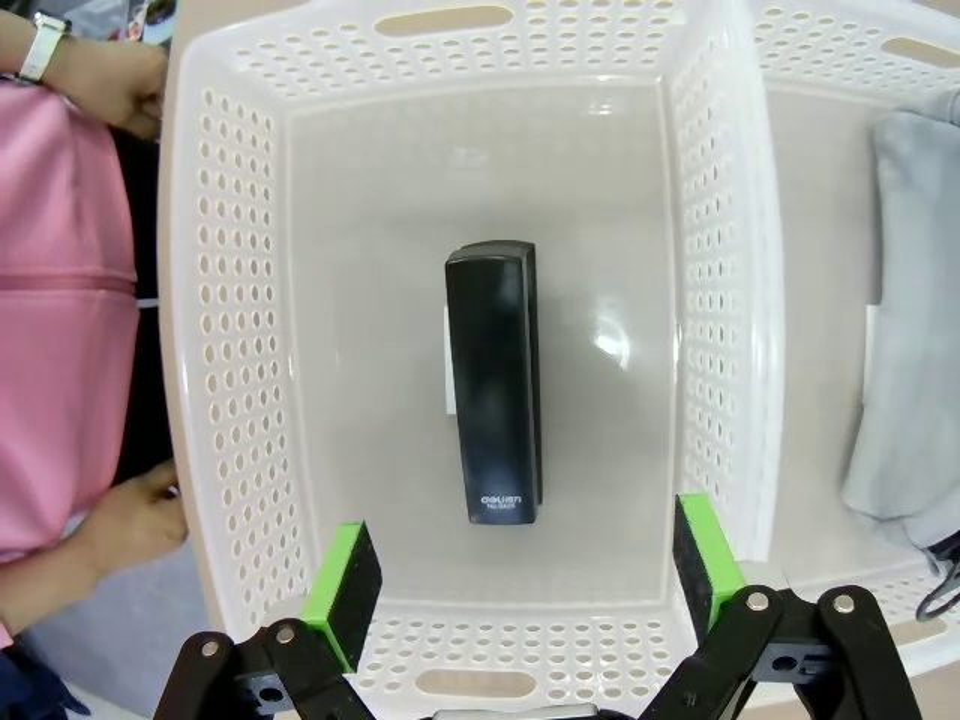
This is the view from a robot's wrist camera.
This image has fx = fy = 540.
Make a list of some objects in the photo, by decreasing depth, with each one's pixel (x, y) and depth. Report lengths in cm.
white plastic basket: [330, 156]; 24.3 cm
gray folded cloth: [903, 473]; 19.9 cm
white plastic basket: [830, 77]; 19.6 cm

